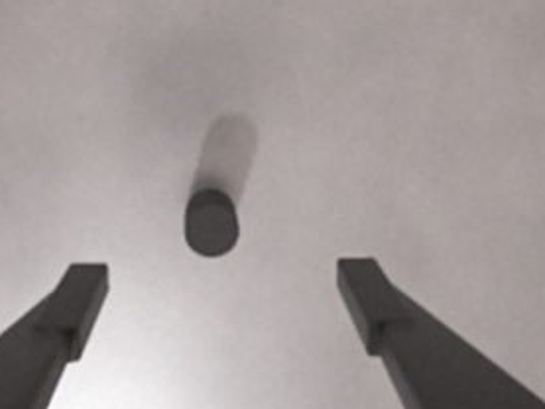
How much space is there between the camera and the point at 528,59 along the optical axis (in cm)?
24.8

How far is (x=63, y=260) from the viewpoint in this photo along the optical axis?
0.248m

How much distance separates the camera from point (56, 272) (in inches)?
9.81

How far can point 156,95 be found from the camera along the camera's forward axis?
0.227 metres

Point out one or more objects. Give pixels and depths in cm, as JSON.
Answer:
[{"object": "cap", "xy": [211, 223], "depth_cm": 22.9}]

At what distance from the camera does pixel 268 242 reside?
10.24 inches

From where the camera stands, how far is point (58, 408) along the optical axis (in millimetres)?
274
